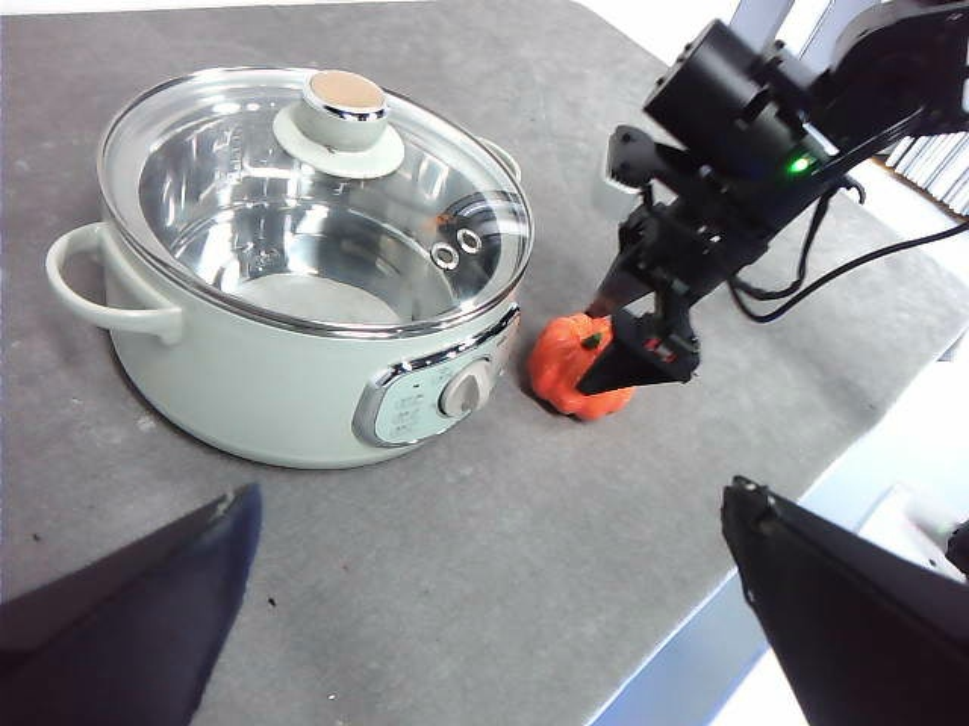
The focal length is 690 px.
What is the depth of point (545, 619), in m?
0.406
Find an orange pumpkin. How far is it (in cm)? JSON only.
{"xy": [570, 344], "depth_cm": 49.0}
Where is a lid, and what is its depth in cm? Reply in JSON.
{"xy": [352, 235], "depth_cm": 48.1}
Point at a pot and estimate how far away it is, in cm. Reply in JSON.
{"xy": [311, 245], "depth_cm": 49.5}
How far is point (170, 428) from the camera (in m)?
0.423
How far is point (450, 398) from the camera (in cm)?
38.0
